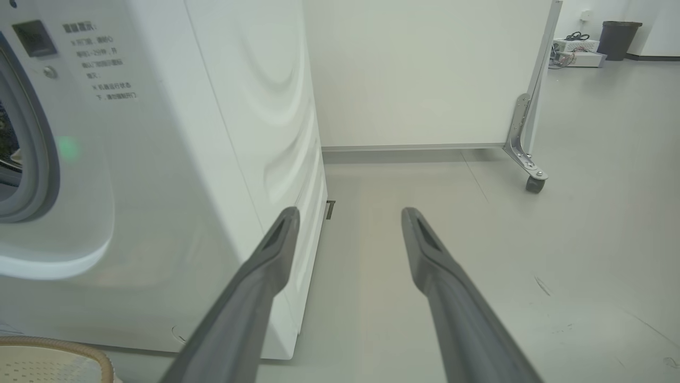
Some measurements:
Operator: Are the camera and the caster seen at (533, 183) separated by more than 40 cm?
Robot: Yes
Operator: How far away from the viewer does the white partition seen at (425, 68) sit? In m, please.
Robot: 0.708
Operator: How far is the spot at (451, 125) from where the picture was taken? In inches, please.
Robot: 31.1
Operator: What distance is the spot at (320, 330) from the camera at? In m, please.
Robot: 0.463
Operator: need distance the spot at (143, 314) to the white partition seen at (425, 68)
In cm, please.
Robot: 81.4
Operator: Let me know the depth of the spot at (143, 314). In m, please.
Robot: 0.339
